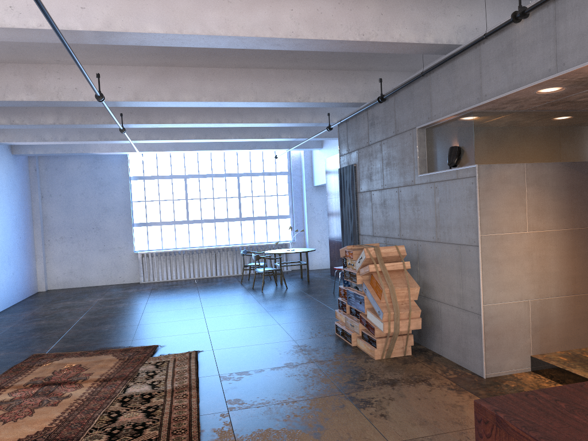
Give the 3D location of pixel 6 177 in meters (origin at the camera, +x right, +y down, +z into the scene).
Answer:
(-7.02, -1.22, 11.55)

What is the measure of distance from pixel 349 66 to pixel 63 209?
9690mm

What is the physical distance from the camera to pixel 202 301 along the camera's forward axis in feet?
34.7

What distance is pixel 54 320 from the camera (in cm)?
934

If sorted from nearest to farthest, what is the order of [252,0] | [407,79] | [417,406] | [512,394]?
[512,394] → [417,406] → [252,0] → [407,79]

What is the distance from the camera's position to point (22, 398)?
16.9 feet

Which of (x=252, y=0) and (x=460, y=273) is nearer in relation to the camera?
(x=252, y=0)

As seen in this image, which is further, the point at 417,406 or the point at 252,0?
the point at 252,0

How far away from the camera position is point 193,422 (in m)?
4.34

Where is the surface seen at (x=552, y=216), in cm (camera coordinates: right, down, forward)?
(245, -16, 527)

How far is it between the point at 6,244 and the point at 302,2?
31.3 ft

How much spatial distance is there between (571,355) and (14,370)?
631 cm

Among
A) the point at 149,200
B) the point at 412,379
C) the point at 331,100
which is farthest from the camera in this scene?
the point at 149,200

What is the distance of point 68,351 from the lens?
278 inches

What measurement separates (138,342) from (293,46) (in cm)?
471

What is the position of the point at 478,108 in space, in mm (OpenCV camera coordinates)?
(1637, -1240, 5111)

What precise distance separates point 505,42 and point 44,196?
1288cm

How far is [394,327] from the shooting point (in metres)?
5.72

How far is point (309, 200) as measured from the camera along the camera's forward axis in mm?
15190

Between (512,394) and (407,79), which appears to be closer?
(512,394)

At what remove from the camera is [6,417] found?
183 inches

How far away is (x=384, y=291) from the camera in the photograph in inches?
227

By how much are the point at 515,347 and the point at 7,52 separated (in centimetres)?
698
